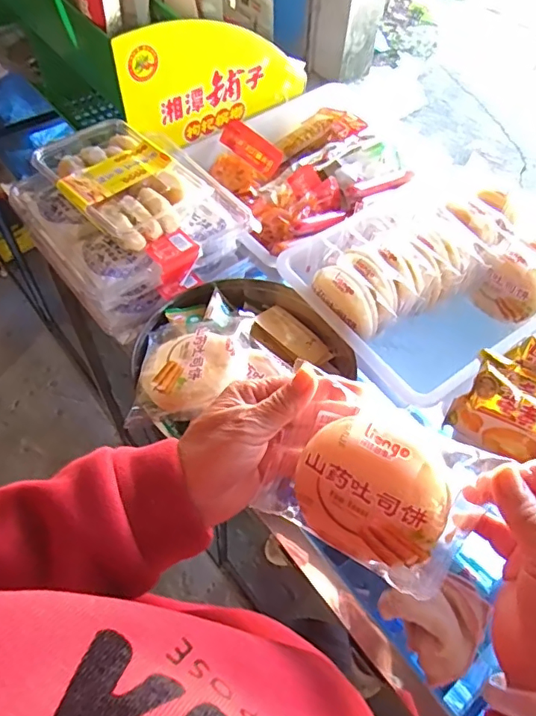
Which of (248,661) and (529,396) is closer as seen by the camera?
(248,661)

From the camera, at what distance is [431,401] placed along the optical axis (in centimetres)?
50.8

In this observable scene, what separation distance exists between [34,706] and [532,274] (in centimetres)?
60.4

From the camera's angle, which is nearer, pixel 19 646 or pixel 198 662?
pixel 19 646

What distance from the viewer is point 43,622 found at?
18.8 cm

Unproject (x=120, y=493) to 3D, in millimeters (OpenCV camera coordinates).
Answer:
(-82, 76, 286)

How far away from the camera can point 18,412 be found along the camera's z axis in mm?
1401

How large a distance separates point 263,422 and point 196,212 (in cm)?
36.0

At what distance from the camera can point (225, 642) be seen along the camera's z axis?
0.235 metres

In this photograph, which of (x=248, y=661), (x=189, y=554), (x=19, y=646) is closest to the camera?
(x=19, y=646)

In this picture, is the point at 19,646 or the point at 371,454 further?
the point at 371,454

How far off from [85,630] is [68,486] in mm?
108

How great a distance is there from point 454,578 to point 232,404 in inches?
11.96

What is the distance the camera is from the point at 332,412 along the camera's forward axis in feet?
1.099

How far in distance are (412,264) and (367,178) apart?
0.215 metres

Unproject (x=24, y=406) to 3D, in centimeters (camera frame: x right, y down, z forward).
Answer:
(-66.9, 13.4, 141.0)

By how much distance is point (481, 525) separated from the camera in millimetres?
326

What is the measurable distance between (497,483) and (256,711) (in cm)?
16.5

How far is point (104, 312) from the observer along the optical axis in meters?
0.557

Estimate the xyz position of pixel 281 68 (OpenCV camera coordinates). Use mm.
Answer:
(19, -427, 757)

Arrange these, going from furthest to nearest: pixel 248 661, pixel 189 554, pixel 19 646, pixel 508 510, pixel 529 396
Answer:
pixel 529 396
pixel 189 554
pixel 508 510
pixel 248 661
pixel 19 646

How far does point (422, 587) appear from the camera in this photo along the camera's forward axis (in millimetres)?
328

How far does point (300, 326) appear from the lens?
0.603 m
